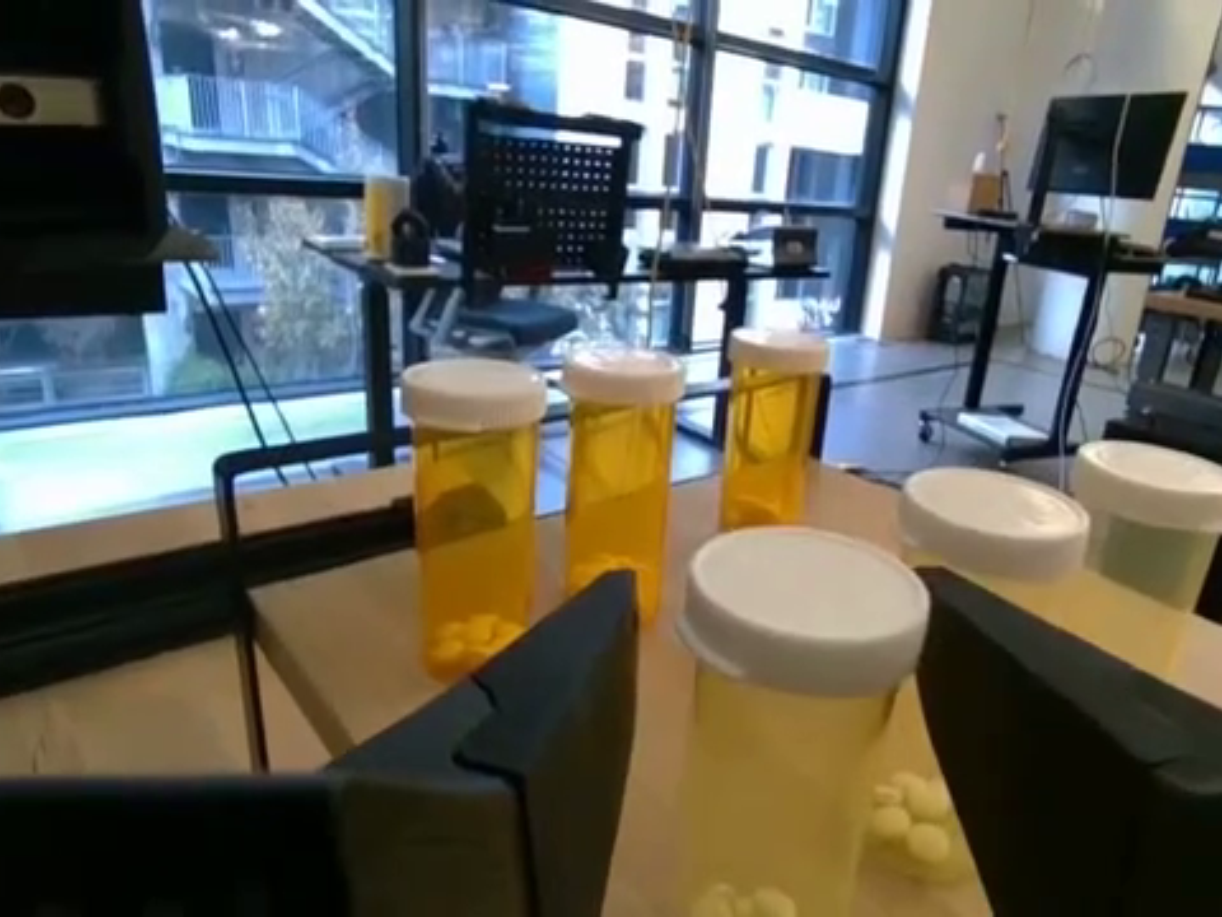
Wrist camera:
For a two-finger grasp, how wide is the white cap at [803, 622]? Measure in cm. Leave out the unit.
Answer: 2.4
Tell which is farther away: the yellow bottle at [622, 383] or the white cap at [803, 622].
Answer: yellow bottle
